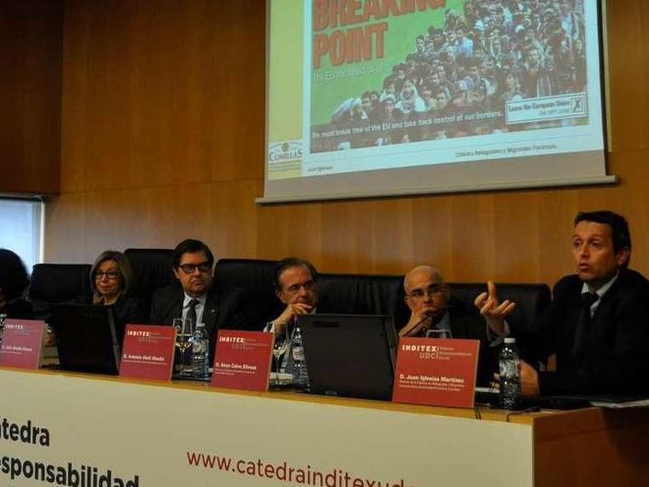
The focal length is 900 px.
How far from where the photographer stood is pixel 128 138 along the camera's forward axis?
607 cm

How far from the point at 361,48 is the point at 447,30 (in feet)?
1.73

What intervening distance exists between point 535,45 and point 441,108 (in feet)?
1.83

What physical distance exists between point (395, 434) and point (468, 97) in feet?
9.28

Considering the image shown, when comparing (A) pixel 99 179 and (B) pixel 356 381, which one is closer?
(B) pixel 356 381

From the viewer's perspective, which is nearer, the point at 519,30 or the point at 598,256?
the point at 598,256

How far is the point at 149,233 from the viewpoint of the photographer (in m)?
5.89

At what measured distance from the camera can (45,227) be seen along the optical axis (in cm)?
655

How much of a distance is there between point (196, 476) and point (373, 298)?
6.19ft

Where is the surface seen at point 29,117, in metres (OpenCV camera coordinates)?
(-2.09, -0.89, 6.34)

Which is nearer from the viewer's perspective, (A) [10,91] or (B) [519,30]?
(B) [519,30]

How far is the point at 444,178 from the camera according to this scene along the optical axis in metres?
4.46

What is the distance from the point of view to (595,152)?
3.98 m

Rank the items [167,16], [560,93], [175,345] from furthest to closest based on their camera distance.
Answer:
[167,16], [560,93], [175,345]

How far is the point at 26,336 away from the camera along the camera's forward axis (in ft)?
8.83

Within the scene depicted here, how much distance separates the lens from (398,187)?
182 inches

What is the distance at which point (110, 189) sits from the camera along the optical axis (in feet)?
20.1

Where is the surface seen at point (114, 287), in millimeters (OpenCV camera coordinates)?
(-883, 186, 3779)

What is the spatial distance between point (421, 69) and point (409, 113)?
0.75 ft

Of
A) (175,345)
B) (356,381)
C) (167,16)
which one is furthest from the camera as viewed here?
(167,16)

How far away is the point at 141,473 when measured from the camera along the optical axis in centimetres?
221

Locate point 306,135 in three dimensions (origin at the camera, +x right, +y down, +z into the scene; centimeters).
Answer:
(-10, -60, 500)

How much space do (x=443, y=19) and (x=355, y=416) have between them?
305 cm
